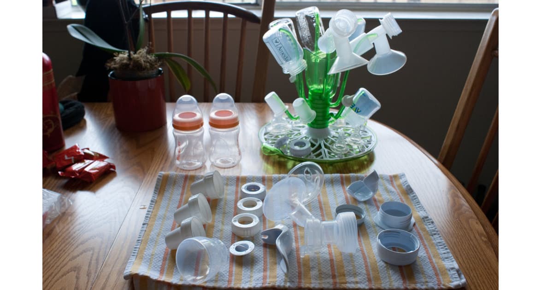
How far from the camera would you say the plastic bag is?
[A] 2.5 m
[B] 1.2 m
[B] 1.2 m
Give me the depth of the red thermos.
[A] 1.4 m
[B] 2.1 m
[A] 1.4 m
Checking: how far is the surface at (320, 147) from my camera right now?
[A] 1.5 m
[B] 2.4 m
[A] 1.5 m
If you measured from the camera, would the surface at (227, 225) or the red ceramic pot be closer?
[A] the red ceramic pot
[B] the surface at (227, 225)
[B] the surface at (227, 225)
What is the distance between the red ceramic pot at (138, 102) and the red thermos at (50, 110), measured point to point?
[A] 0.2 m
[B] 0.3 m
[A] 0.2 m
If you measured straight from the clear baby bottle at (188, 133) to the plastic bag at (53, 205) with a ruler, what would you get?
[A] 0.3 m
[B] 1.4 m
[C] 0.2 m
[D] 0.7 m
[A] 0.3 m
